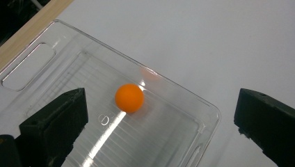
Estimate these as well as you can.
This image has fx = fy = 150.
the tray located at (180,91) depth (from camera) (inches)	9
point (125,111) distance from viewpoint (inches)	8
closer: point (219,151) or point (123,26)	point (219,151)
